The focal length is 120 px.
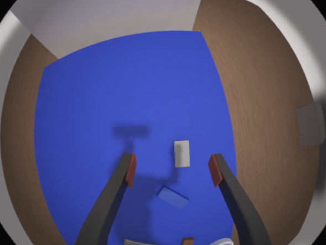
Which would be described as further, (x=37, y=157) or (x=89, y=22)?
(x=89, y=22)

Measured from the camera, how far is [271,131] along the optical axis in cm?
113.0

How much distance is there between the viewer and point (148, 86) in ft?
0.80

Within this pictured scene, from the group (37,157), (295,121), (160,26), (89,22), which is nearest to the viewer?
(37,157)

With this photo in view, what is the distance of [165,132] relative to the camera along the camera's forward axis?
0.23m

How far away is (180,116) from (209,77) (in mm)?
122

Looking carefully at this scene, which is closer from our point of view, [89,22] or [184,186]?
[184,186]

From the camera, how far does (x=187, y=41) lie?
26.8 cm

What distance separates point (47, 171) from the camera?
0.665ft

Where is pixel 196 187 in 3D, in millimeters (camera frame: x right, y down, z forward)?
(70, 135, 216)

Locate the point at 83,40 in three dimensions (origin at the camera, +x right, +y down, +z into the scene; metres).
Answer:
(-0.303, -0.311, 0.308)

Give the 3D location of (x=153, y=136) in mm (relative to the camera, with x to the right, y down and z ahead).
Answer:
(-18, 27, 229)

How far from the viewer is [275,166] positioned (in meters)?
1.06

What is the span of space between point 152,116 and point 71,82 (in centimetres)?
24.8

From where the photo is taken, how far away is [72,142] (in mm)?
220

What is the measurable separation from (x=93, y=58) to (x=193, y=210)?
1.468 ft

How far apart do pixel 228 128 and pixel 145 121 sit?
0.18m

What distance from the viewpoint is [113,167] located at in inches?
8.54

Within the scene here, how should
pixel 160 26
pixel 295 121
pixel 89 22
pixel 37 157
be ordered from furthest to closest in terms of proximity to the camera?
pixel 295 121
pixel 160 26
pixel 89 22
pixel 37 157

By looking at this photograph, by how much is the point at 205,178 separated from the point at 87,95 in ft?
1.05

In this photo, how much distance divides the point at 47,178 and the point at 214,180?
410 millimetres

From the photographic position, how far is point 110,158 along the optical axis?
21.9 centimetres
